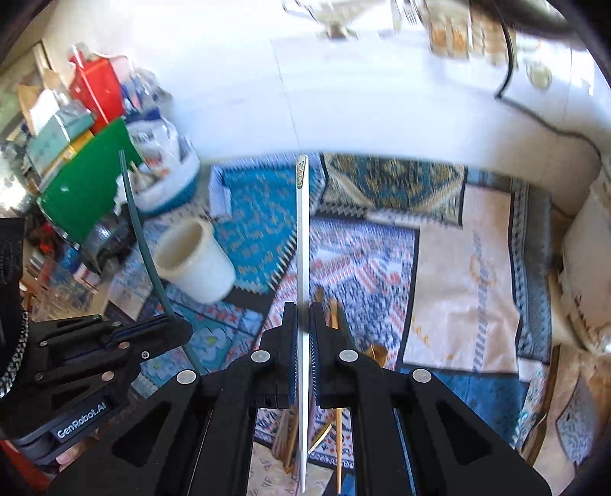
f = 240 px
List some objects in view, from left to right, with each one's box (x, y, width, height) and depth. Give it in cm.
- white plastic bag: [127, 119, 53, 59]; 34.0 cm
- white bucket: [153, 218, 83, 86]; 30.8 cm
- patchwork cloth: [210, 155, 114, 138]; 43.0 cm
- patchwork cloth: [255, 217, 162, 252]; 30.2 cm
- wooden stick: [283, 414, 16, 55]; 19.1 cm
- wooden stick: [308, 417, 26, 38]; 19.5 cm
- patchwork cloth: [319, 153, 147, 71]; 39.0 cm
- wooden stick: [329, 298, 10, 31]; 28.1 cm
- patchwork cloth: [402, 185, 118, 189]; 22.9 cm

